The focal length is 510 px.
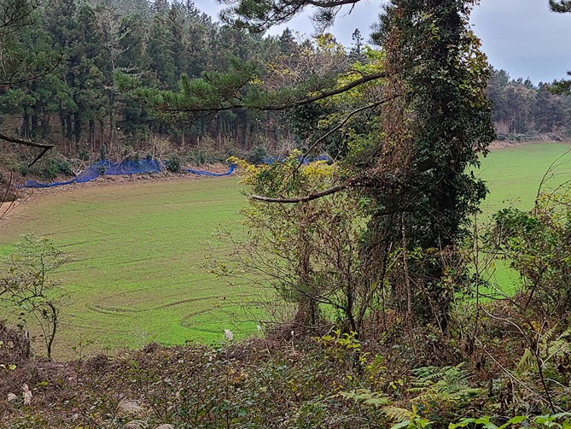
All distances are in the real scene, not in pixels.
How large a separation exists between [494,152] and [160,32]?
2847 cm

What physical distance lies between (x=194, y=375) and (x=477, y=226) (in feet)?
14.0

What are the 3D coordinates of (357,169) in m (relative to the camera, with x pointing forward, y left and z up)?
(8.94, -1.29, 0.79)

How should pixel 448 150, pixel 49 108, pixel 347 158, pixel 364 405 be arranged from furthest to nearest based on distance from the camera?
1. pixel 49 108
2. pixel 347 158
3. pixel 448 150
4. pixel 364 405

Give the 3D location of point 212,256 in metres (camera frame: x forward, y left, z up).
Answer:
(17.55, 2.33, -1.38)

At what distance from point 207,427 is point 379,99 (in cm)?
710

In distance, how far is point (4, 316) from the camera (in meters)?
13.2

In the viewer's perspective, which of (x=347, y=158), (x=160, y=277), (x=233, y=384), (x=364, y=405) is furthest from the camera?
(x=160, y=277)

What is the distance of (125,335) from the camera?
481 inches

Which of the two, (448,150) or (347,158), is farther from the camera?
(347,158)

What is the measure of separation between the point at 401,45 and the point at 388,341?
499 cm

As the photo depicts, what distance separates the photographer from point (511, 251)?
6547 millimetres

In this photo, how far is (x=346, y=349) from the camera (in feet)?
19.1

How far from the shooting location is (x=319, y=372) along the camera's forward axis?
217 inches

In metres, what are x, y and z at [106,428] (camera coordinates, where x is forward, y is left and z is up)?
(4.30, 1.37, -1.66)

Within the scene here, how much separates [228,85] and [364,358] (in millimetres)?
5244

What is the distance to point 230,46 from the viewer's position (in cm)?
4411

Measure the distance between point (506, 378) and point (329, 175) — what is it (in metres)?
7.82

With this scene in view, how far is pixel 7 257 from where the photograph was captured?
1709 cm

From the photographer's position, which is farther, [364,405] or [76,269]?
[76,269]

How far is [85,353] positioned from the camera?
446 inches

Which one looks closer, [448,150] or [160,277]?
[448,150]

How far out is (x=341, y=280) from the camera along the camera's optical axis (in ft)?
23.9
